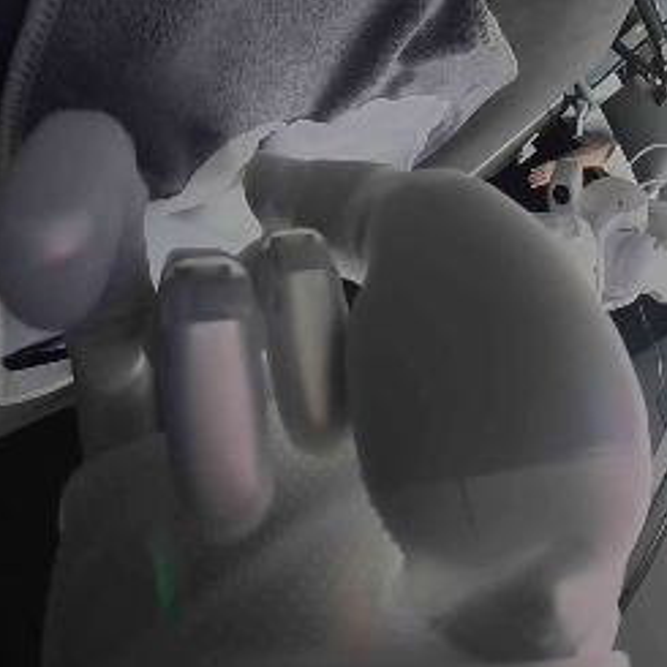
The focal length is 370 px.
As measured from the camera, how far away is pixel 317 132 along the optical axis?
0.15 m

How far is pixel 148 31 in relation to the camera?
6.5cm

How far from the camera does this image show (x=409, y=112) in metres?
0.20

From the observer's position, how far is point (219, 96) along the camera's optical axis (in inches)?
3.93

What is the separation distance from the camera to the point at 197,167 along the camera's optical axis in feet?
0.41

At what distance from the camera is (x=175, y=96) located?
8.8cm

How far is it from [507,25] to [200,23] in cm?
18.9

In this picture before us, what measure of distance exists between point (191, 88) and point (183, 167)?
34mm

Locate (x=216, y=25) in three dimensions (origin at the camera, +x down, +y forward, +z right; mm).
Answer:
(-60, 75, -31)

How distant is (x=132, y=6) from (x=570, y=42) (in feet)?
1.22

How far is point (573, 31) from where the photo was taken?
23.3cm

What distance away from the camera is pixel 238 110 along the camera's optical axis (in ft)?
0.36

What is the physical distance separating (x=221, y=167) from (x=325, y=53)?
55mm

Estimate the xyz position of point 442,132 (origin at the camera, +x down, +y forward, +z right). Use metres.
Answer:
(-0.133, 0.277, 0.092)

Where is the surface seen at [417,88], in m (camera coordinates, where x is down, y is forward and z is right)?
(-0.104, 0.173, 0.045)

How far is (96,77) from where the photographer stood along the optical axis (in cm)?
6.7
